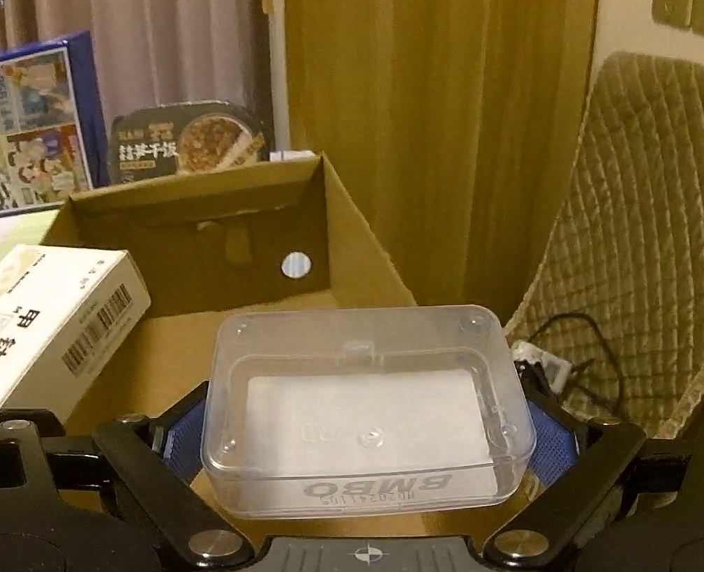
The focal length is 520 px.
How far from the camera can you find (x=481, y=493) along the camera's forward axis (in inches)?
4.05

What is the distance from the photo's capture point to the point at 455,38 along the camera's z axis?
707 millimetres

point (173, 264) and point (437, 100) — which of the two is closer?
point (173, 264)

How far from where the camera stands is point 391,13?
26.44 inches

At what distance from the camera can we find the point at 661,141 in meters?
0.564

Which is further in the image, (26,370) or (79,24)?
(79,24)

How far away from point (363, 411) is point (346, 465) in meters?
0.014

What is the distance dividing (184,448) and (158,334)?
345mm

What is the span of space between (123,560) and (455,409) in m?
0.077

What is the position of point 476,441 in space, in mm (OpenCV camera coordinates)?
(26, 33, 105)

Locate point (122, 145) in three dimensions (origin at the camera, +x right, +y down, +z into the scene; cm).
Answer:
(-28.6, -17.1, 58.8)

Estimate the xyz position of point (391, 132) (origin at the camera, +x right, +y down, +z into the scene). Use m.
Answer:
(0.059, -0.235, 0.778)

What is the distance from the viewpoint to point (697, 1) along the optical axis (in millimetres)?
490

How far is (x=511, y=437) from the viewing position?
4.13 inches

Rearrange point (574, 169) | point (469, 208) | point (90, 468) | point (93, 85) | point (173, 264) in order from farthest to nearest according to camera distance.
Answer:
point (469, 208), point (574, 169), point (93, 85), point (173, 264), point (90, 468)

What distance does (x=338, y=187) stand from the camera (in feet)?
1.192

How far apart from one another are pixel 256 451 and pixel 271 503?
0.46 inches

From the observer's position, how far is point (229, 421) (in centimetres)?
10.7

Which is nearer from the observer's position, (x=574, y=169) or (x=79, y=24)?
(x=574, y=169)

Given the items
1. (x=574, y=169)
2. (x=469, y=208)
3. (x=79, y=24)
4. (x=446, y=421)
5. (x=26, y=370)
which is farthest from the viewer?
(x=79, y=24)

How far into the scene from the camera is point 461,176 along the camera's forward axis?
84.3 cm

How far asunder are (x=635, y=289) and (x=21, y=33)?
1653 millimetres

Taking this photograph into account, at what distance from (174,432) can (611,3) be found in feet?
2.842
